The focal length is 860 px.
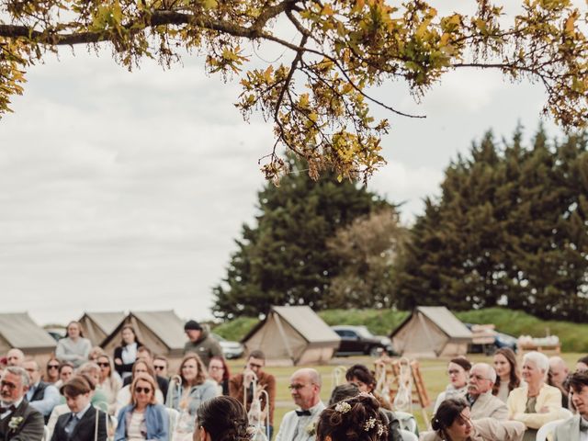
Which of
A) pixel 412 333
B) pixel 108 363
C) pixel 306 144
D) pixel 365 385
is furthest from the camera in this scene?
pixel 412 333

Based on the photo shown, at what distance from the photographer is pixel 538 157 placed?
52.2m

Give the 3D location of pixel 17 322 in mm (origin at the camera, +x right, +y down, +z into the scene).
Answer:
(-8268, 3040, 25891)

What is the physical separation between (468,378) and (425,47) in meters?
5.38

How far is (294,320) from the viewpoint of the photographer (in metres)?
33.8

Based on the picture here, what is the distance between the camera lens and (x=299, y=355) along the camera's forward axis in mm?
32625

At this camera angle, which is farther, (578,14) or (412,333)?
(412,333)

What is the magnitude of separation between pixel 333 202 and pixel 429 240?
1177 centimetres

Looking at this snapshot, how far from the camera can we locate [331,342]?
111 ft

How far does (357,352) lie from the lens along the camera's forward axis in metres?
41.5

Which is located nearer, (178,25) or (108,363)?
(178,25)

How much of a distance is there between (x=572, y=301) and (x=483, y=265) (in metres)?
6.19

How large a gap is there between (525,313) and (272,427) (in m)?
40.1

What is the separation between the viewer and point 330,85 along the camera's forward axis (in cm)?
601

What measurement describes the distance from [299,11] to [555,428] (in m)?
4.31

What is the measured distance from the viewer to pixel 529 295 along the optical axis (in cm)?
5109

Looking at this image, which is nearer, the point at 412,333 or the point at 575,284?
the point at 412,333

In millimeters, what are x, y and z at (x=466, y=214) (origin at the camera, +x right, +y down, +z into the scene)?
(10504, -364, 52719)

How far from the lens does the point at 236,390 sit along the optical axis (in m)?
11.6

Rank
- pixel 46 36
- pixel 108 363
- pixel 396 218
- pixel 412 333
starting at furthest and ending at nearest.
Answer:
pixel 396 218
pixel 412 333
pixel 108 363
pixel 46 36

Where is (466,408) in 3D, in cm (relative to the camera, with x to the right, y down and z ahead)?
(128, 140, 644)

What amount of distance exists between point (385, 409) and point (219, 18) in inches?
138

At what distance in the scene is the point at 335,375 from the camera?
9977 millimetres
